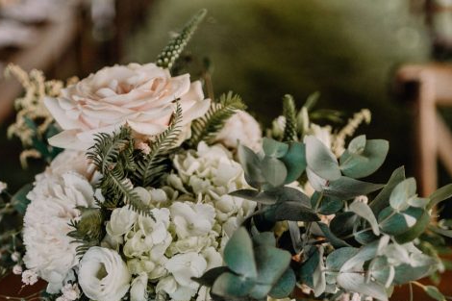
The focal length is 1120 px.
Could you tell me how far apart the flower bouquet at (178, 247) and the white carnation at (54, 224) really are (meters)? Around 0.082 m.
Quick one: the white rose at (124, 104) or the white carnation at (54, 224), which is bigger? The white rose.
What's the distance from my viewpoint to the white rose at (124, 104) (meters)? Around 0.710 m.
